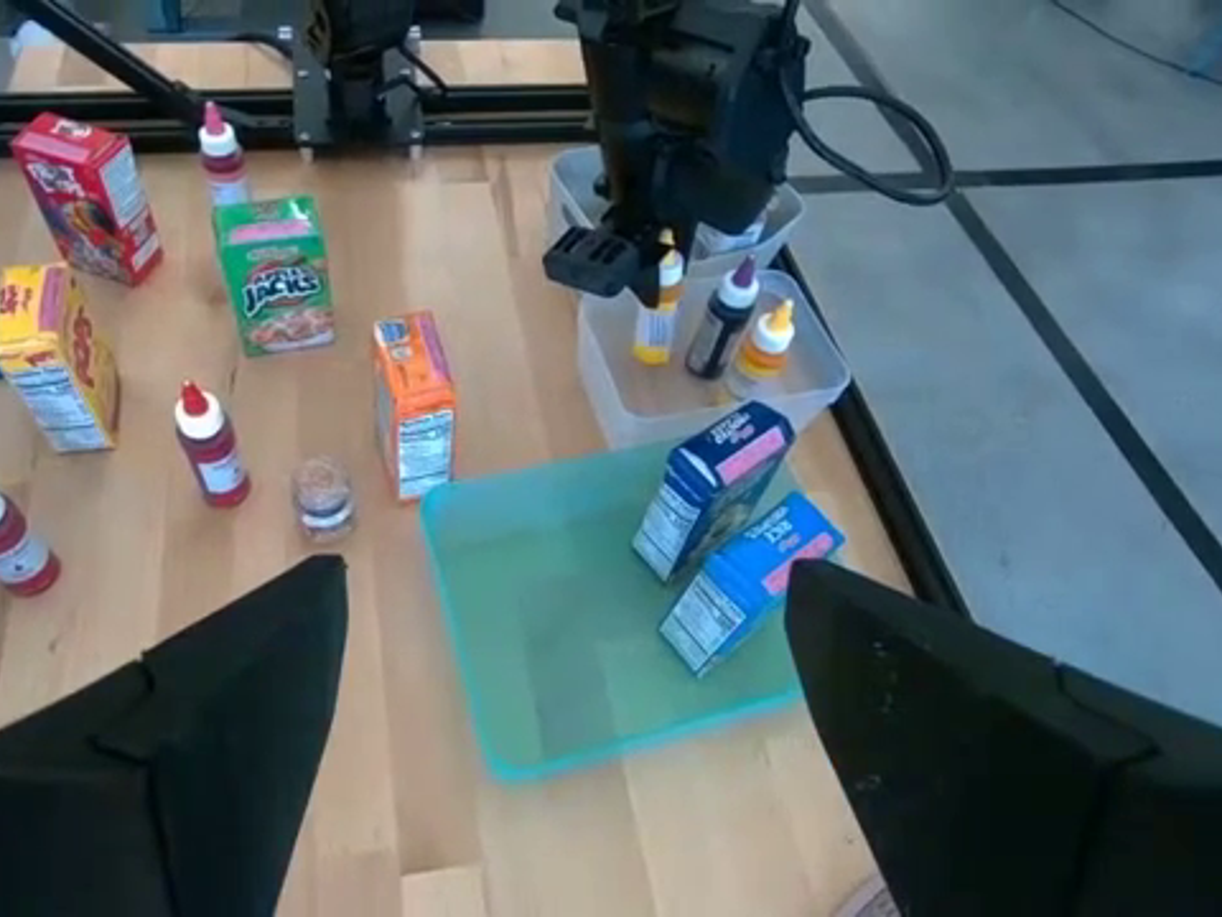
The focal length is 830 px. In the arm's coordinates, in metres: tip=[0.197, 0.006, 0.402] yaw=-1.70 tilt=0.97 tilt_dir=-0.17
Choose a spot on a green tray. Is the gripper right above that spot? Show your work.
Green tray: pixel (584, 689)
Where the gripper would land: below the picture
Gap right in the picture ≈ 0.070 m
Gap up in the picture ≈ 0.134 m
Picture right, in the arm's axes = (cos(yaw), sin(yaw)) = (cos(-1.70), sin(-1.70)) = (-0.129, -0.992)
Picture up, in the arm's axes = (-sin(yaw), cos(yaw)) = (0.992, -0.129)
Move = gap right · picture right + gap up · picture up = 0.070 · (-0.129, -0.992) + 0.134 · (0.992, -0.129) = (0.124, -0.087) m
Target = tip + move = (0.197, 0.006) + (0.124, -0.087) = (0.321, -0.081) m
Distance to move = √(0.124² + (-0.087)²) = 0.151 m
Lined up (within 0.02 m)? 0.151 ≥ 0.02, so no
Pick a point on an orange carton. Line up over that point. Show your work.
Orange carton: pixel (408, 355)
Where the gripper would land: below the picture
Gap right in the picture ≈ -0.049 m
Gap up in the picture ≈ 0.299 m
Picture right, in the arm's axes = (cos(yaw), sin(yaw)) = (cos(-1.70), sin(-1.70)) = (-0.129, -0.992)
Picture up, in the arm's axes = (-sin(yaw), cos(yaw)) = (0.992, -0.129)
Move = gap right · picture right + gap up · picture up = -0.049 · (-0.129, -0.992) + 0.299 · (0.992, -0.129) = (0.303, 0.010) m
Target = tip + move = (0.197, 0.006) + (0.303, 0.010) = (0.500, 0.016) m
Distance to move = √(0.303² + 0.010²) = 0.303 m
Lined up to begin with (within 0.02 m)? 0.303 ≥ 0.02, so no
